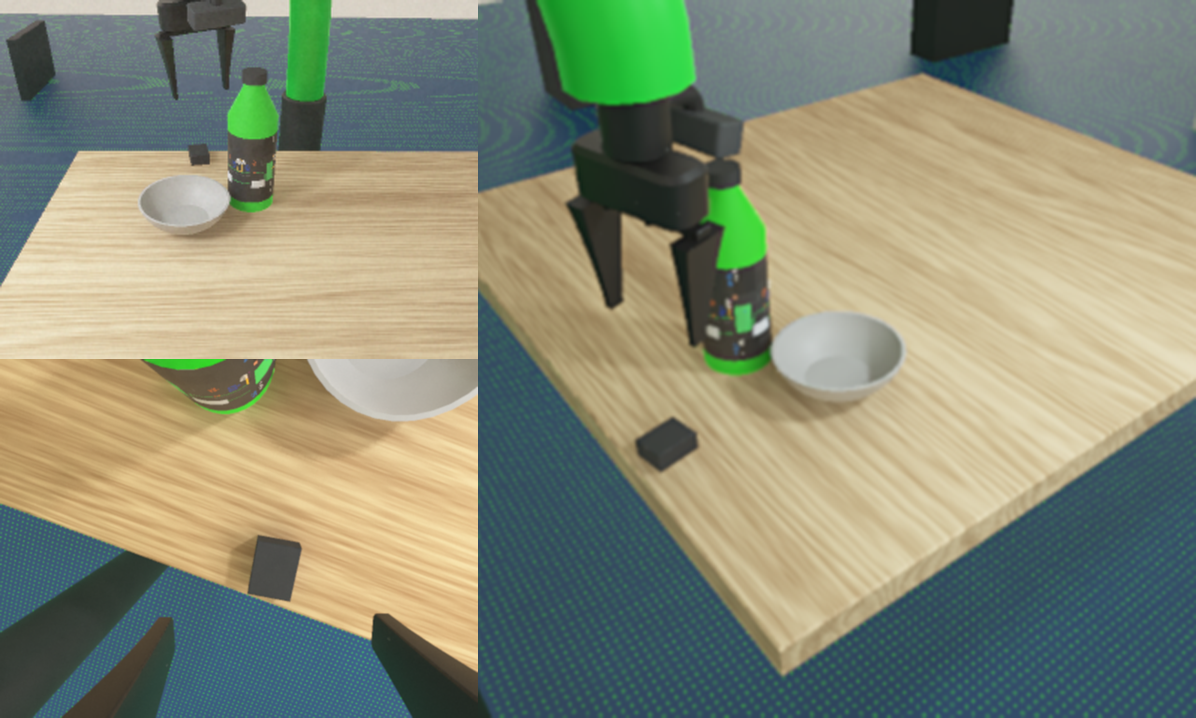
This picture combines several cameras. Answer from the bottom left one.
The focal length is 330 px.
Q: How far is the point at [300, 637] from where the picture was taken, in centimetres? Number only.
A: 100.4
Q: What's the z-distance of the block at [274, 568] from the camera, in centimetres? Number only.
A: 21.3
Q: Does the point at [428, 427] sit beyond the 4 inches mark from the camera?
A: Yes.
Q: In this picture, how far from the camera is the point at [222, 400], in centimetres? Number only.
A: 16.3
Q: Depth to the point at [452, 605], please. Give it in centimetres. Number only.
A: 22.8
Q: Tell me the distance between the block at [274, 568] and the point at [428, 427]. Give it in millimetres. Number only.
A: 128
